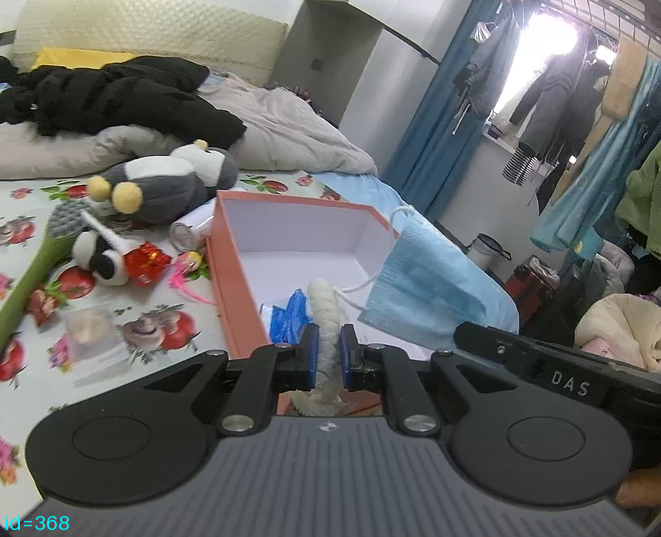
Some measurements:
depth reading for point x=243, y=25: 150.8 cm
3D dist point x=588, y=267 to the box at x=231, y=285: 173.3 cm
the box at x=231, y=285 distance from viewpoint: 35.9 cm
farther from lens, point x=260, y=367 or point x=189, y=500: point x=260, y=367
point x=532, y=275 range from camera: 149.0 cm
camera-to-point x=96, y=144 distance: 51.4 cm
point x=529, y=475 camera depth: 3.7 cm
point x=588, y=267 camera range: 122.5 cm
